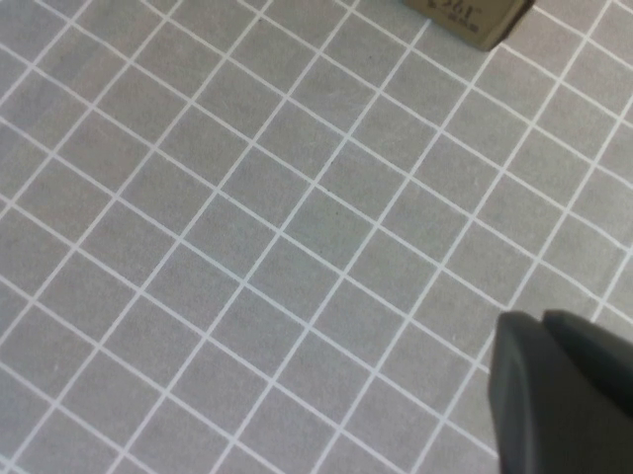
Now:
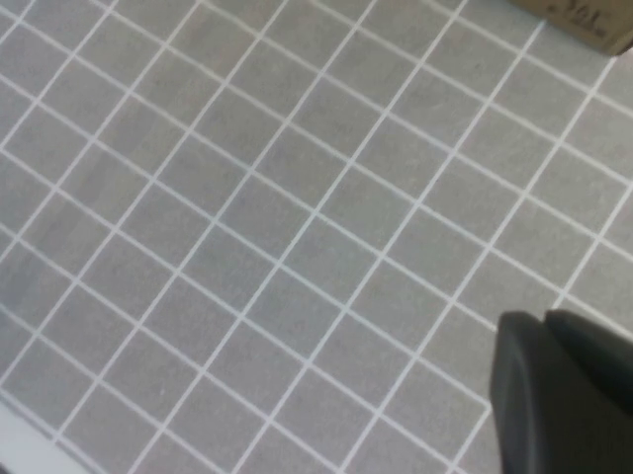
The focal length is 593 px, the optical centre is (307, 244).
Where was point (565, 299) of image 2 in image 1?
[442, 272]
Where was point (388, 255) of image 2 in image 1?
[285, 231]
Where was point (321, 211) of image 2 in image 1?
[223, 189]
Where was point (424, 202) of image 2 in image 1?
[320, 183]
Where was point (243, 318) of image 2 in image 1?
[143, 292]
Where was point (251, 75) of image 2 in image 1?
[155, 55]
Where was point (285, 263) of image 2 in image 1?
[186, 238]
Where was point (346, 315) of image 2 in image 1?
[244, 288]
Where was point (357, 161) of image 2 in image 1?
[258, 142]
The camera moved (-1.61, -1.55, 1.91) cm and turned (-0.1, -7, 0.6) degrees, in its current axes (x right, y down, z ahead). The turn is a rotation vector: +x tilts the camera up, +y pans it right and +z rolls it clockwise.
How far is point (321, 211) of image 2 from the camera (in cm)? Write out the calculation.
In image 1: (223, 189)
Lens distortion: small
Without the rotation = (223, 189) rotated by (0.1, 7, -0.6) degrees = (295, 189)
Parallax in x = 295 − 321 = -26 px
Pixels from centre = 295 − 307 = -12 px
Depth = (focal length × move right − pixels from centre × move ahead) ÷ parallax = (593 × (-1.61) − (-12) × 1.91) ÷ (-26) = (-954.73 − (-22.92)) ÷ (-26) = -931.81 ÷ (-26) = 35.8 cm
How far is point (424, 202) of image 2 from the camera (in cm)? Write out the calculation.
In image 1: (320, 183)
Lens distortion: small
Without the rotation = (320, 183) rotated by (0.1, 7, -0.6) degrees = (392, 181)
Parallax in x = 392 − 424 = -32 px
Pixels from centre = 392 − 307 = 85 px
Depth = (focal length × move right − pixels from centre × move ahead) ÷ parallax = (593 × (-1.61) − 85 × 1.91) ÷ (-32) = (-954.73 − 162.35) ÷ (-32) = -1117.08 ÷ (-32) = 34.9 cm
